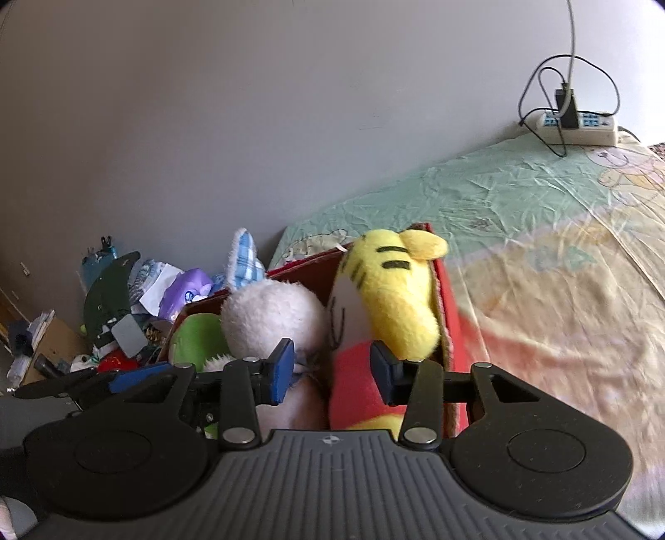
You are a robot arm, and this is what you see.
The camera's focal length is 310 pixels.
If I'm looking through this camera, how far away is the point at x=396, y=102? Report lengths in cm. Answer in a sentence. From the viewpoint of this photo, the point at x=396, y=102 is 49.5 cm away.
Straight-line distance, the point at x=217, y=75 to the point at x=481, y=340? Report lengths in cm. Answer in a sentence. The actual distance between the point at x=217, y=75 and the point at x=481, y=340 is close to 60.2 cm.
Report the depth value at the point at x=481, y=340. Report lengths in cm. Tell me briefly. The point at x=481, y=340 is at a depth of 26.9 cm.
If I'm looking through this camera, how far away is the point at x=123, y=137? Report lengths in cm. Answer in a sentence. The point at x=123, y=137 has a depth from the camera of 54.8 cm.
